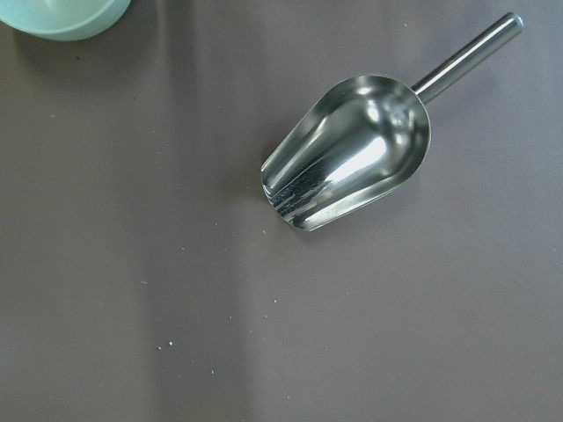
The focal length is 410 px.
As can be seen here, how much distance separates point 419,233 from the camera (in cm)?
36.1

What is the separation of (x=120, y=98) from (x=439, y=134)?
29.0cm

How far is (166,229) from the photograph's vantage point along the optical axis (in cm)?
36.9

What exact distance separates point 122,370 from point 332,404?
0.193m

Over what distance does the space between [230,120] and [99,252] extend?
6.68 inches

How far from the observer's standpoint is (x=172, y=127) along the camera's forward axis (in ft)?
1.212

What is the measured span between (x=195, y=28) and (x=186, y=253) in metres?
0.205

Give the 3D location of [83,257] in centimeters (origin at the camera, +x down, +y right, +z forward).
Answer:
(4.3, -18.2, 37.2)

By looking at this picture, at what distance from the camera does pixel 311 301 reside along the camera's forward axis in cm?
36.4

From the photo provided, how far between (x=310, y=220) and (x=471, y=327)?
0.172m

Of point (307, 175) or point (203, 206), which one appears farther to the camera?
point (203, 206)

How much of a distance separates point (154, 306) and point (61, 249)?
101 mm

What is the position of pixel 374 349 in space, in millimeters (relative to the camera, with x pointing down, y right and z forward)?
(125, 82, 362)

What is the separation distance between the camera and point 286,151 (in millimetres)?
343

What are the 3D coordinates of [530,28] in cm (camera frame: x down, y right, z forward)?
(-16.1, 22.0, 35.9)

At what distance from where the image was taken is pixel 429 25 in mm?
362

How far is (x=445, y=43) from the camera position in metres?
0.361

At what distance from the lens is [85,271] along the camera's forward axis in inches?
14.63

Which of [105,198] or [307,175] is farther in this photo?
[105,198]

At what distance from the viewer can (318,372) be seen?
364mm
